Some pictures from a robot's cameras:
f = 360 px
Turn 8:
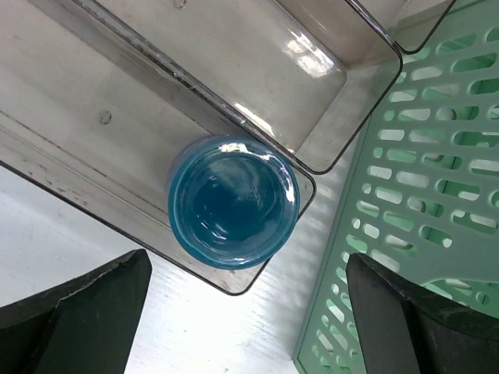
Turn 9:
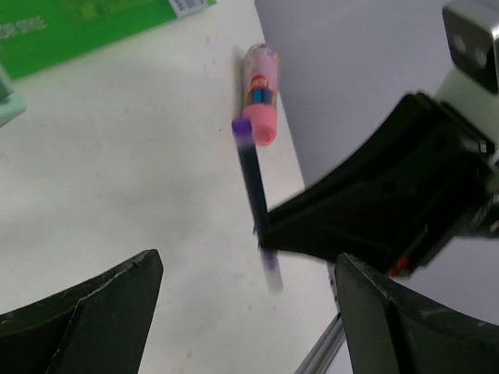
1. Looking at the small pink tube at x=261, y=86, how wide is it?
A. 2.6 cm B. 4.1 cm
B. 4.1 cm
